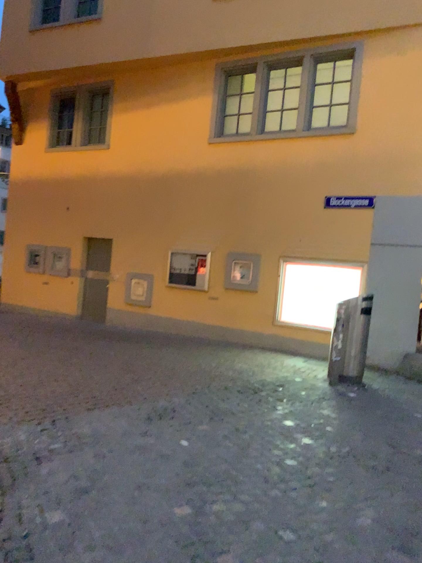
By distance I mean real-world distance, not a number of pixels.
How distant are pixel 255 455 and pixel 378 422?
1.75m

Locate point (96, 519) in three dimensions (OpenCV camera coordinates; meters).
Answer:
(-0.59, 1.27, 2.43)

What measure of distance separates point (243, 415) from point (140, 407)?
3.20 feet

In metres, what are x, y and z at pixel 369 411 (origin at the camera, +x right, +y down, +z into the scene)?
(1.69, 1.45, 4.98)

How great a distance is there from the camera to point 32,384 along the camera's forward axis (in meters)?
4.77

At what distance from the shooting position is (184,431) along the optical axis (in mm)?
3873

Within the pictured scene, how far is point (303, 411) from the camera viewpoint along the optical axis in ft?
15.5

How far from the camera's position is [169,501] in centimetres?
267

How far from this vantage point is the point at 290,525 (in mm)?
2531

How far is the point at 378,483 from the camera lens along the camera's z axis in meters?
3.18

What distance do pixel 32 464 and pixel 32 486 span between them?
1.01ft

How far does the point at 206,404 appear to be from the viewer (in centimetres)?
464

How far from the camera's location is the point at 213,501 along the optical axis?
2.70 m

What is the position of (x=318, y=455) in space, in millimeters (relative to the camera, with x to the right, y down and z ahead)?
(832, 1379, 3588)

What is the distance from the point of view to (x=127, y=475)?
2.96 meters
